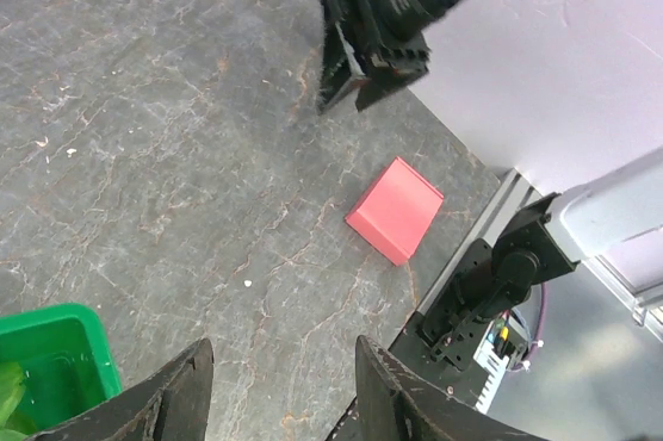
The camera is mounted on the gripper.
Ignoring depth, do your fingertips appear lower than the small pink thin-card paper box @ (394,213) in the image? yes
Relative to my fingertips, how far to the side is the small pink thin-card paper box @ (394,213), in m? 0.126 meters to the right
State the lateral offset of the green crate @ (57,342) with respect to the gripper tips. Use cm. 16.1 centimeters to the left
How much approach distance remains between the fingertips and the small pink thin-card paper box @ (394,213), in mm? 333 millimeters
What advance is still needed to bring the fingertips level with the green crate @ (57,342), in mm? 103 millimeters
